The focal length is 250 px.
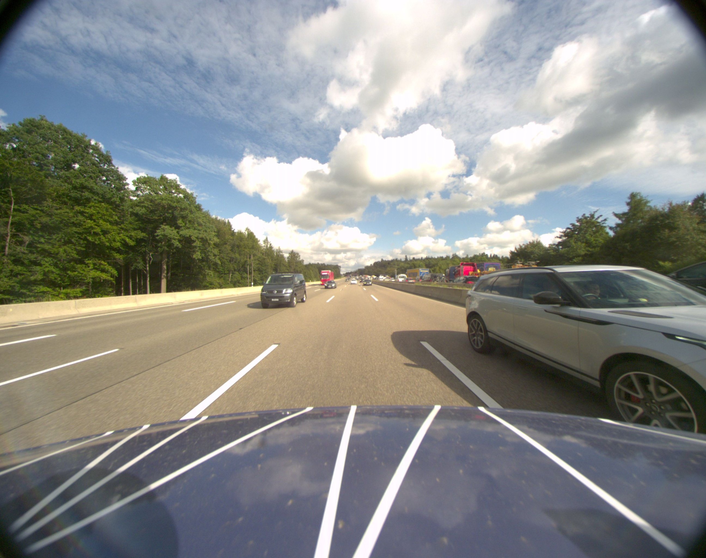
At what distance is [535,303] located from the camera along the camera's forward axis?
4.56m

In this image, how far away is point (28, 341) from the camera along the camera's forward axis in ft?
25.7

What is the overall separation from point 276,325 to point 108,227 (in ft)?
132

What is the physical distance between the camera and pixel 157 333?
849 centimetres

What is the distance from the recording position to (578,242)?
4005 centimetres

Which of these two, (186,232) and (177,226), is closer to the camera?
(186,232)

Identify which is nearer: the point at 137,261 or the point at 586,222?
the point at 586,222

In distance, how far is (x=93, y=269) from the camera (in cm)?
3650

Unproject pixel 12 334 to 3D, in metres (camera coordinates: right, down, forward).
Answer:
(-12.50, 1.91, 9.08)

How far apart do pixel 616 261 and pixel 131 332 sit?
4832 centimetres

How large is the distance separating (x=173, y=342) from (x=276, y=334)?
2806mm

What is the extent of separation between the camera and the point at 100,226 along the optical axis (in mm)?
35541

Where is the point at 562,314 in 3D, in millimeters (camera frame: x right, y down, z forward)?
(3209, 503, 3825)

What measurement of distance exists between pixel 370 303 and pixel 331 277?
180ft

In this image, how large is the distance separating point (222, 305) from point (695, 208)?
61281 millimetres

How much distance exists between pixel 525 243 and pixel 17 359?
63895mm

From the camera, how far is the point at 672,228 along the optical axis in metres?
29.7

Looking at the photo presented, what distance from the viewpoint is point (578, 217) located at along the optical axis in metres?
41.9

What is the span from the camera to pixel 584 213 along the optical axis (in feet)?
136

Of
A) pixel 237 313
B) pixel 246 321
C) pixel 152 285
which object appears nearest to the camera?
pixel 246 321

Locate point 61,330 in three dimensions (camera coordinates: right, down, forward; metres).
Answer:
(-11.07, 1.86, 9.39)

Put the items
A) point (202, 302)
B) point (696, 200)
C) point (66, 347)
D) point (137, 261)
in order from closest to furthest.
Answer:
1. point (66, 347)
2. point (202, 302)
3. point (696, 200)
4. point (137, 261)

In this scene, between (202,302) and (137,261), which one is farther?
(137,261)
